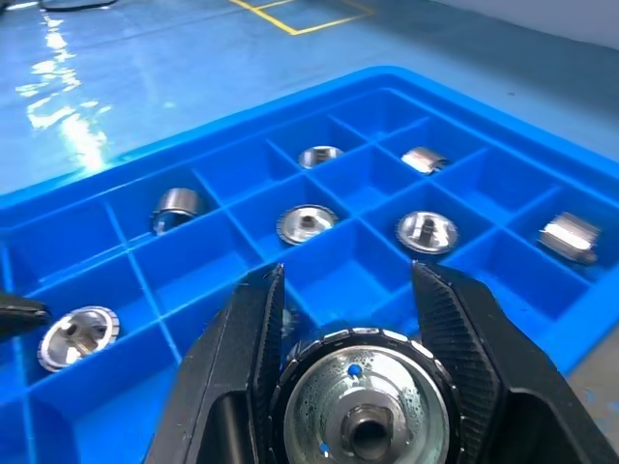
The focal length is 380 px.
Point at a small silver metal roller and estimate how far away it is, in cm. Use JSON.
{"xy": [306, 221], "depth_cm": 22.2}
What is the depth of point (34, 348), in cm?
17.2
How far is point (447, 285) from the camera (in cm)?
8.1
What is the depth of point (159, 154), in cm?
22.6
